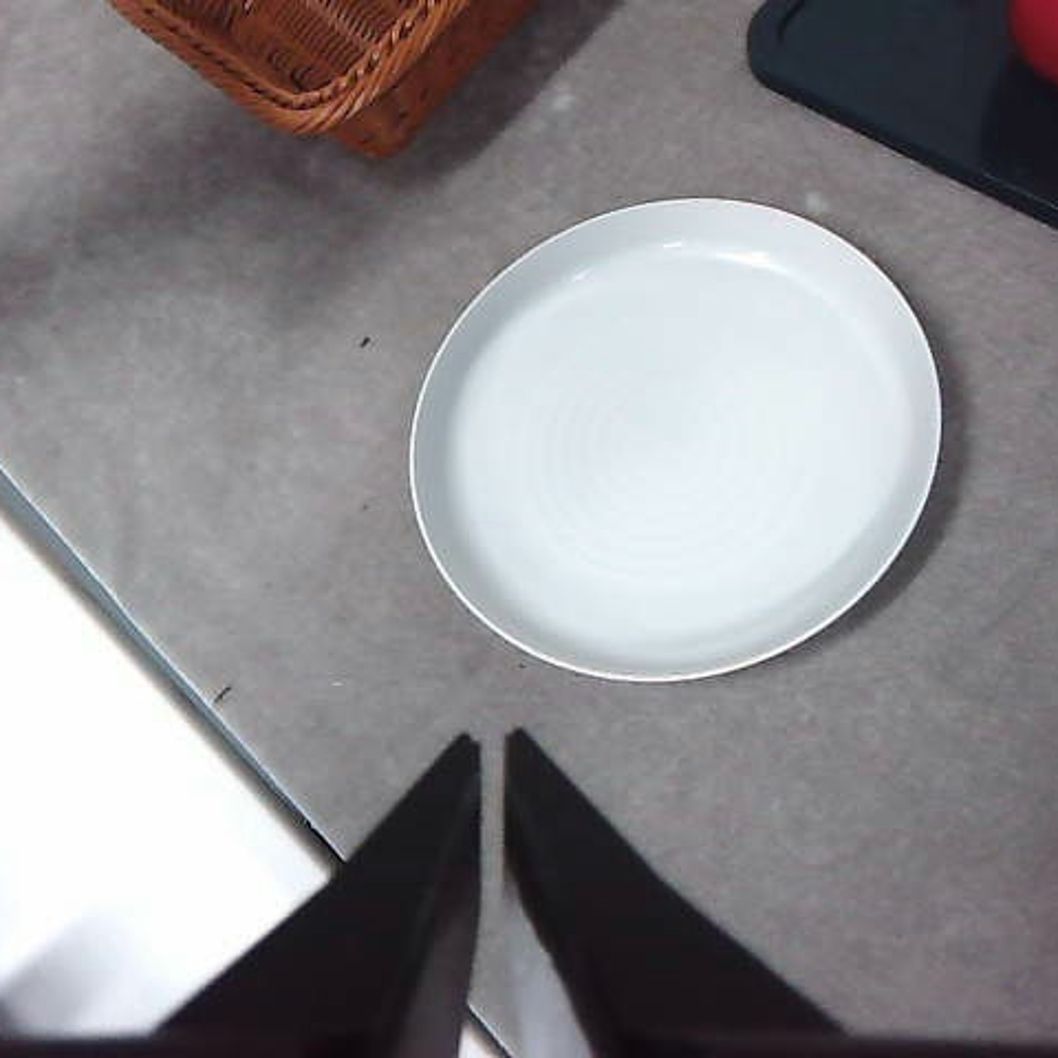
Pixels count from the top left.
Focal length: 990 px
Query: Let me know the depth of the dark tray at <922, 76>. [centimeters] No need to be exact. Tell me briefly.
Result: Close to 38 centimeters.
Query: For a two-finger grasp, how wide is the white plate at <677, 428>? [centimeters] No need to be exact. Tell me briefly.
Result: I'd estimate 18 centimeters.
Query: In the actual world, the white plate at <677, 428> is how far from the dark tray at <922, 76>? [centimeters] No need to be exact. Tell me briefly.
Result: The distance is about 17 centimeters.
